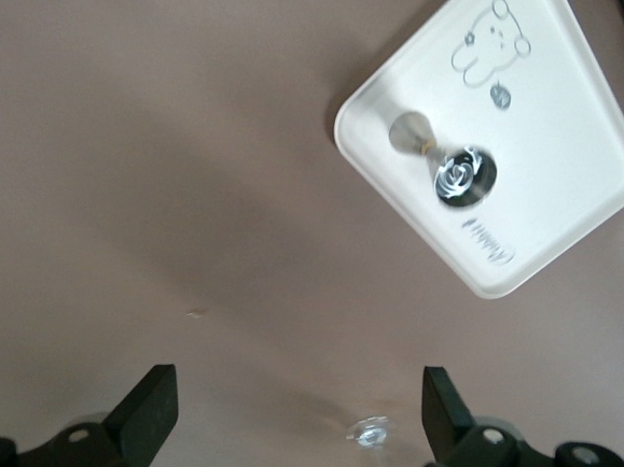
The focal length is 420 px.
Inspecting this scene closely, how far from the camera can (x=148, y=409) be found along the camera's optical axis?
0.129 meters

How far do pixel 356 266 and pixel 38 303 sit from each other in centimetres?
32.5

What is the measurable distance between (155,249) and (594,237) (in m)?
0.493

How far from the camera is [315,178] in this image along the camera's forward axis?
39.7 cm

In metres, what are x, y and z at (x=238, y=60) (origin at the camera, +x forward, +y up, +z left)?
(0.338, 0.140, 0.059)

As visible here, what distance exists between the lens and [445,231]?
0.446 meters

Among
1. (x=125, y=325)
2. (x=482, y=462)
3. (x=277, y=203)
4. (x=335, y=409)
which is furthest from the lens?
(x=335, y=409)

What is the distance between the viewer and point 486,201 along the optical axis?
43.5 centimetres

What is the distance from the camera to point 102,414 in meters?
0.509

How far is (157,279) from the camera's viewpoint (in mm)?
428

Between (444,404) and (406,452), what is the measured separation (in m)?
0.610

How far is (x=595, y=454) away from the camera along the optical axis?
0.302ft

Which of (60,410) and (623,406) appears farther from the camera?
(623,406)

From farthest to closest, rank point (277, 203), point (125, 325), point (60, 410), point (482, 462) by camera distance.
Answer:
point (60, 410) > point (125, 325) > point (277, 203) > point (482, 462)

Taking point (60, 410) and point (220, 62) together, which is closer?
point (220, 62)

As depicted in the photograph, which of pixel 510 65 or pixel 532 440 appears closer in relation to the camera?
pixel 510 65

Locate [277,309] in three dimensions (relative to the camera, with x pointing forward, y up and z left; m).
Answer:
(0.468, -0.085, 0.038)

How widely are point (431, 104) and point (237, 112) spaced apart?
17.3 centimetres

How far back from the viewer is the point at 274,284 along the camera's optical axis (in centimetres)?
45.1

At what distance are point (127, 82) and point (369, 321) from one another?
35.0 cm

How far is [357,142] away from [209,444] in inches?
17.73

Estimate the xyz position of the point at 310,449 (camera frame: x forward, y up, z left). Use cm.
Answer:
(60.4, -31.4, 0.1)

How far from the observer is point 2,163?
1.155 feet
